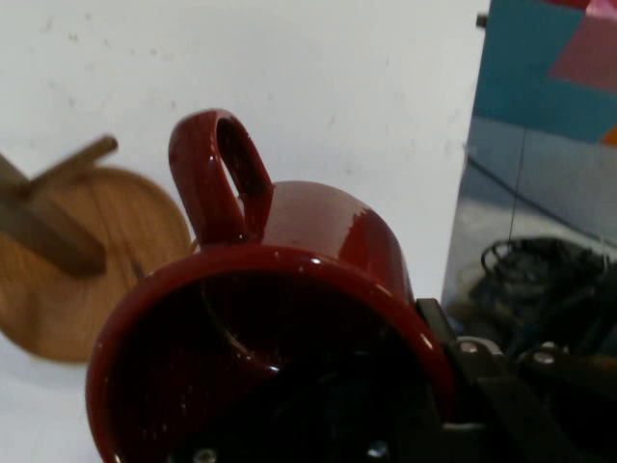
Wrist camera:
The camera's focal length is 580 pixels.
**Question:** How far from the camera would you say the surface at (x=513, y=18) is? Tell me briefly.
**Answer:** Estimated at 33.5 in.

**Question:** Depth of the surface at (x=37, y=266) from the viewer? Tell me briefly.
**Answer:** Around 16.5 in.

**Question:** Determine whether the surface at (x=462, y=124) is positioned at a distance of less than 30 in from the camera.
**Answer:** Yes.

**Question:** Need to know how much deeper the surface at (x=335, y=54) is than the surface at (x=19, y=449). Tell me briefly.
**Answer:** 3.8 in behind.

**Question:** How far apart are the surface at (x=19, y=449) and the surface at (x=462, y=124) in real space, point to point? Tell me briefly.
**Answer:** Looks like 15.7 in.

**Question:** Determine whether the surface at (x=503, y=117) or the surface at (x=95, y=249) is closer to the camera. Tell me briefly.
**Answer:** The surface at (x=95, y=249), it seems.

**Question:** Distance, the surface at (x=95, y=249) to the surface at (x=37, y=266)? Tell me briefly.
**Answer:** Straight line: 2.1 in.

